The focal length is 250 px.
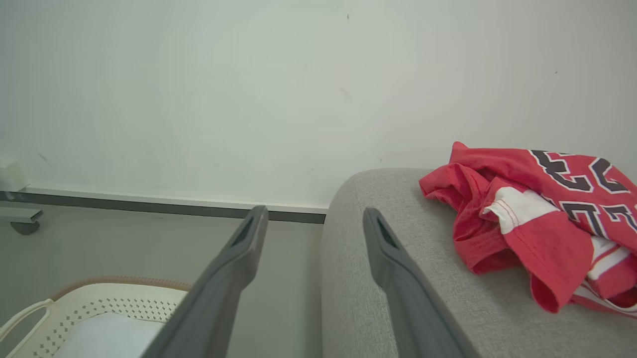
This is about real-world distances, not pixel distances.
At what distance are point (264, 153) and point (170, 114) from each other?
268 mm

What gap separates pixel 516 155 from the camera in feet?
0.90

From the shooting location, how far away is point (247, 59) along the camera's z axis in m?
0.58

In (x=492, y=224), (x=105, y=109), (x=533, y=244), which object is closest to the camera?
(x=533, y=244)

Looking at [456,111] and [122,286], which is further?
[456,111]

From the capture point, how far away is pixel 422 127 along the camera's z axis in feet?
2.20

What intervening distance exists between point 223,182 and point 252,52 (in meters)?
0.38

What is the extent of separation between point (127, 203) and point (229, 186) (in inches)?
14.16

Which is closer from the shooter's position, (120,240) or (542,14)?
(542,14)

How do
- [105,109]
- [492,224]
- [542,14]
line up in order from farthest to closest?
[105,109], [542,14], [492,224]

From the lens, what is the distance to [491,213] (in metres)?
0.22

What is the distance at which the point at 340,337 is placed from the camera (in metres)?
0.28

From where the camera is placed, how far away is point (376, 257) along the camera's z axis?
3.43 inches

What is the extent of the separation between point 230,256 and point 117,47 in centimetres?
75.9

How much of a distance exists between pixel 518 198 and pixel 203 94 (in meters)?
0.68

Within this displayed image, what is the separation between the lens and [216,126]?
667 millimetres

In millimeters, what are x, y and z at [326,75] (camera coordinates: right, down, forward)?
(19, -303, 600)

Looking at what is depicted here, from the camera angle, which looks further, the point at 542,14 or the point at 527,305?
the point at 542,14

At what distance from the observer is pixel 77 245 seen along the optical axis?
2.202 feet

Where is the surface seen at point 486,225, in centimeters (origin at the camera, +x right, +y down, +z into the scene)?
(18.1, 3.0, 25.7)

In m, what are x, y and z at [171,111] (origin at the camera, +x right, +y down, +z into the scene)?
(-0.393, -0.232, 0.643)

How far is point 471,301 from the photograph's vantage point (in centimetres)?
22.5

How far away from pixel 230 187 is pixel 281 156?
0.657 ft
